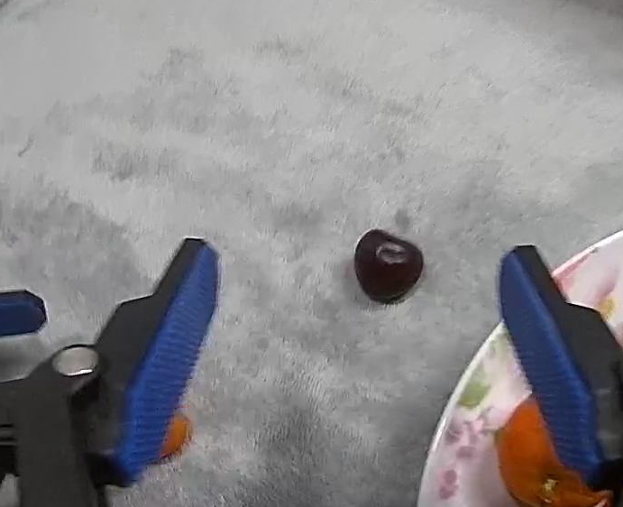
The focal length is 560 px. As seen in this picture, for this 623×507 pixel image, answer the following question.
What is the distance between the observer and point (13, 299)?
176mm

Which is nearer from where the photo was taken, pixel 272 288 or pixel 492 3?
pixel 272 288

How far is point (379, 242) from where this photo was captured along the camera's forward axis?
18.7 cm

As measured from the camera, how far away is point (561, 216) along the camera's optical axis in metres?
0.191

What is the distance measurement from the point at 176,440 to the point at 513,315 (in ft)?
0.409

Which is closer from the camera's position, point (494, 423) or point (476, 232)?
point (494, 423)

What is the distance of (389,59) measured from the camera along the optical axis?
23.9cm

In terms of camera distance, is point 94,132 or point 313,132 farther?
point 94,132

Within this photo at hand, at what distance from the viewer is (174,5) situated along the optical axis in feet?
0.951

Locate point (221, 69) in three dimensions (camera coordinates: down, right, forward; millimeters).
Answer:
(-89, -45, 260)

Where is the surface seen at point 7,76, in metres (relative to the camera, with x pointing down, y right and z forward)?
(-0.098, -0.193, 0.298)

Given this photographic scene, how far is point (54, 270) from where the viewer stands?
0.751 ft

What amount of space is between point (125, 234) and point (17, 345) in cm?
7.1

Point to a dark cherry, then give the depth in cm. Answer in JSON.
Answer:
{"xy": [389, 265], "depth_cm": 18.5}

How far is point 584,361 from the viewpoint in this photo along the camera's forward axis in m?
0.080

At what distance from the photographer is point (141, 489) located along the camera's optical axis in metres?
0.182

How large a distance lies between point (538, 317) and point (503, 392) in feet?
0.214

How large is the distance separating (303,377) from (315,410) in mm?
13
